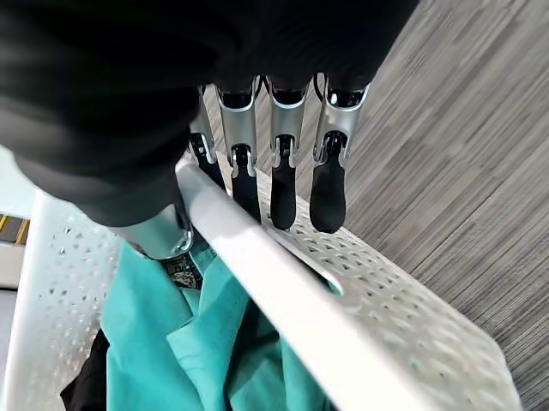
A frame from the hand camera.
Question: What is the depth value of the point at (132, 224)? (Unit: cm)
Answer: 8.1 centimeters

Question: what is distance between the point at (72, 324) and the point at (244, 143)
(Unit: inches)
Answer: 8.5 inches

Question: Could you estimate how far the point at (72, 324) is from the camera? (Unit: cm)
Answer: 22.9 centimeters

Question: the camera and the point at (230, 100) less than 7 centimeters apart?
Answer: Nope

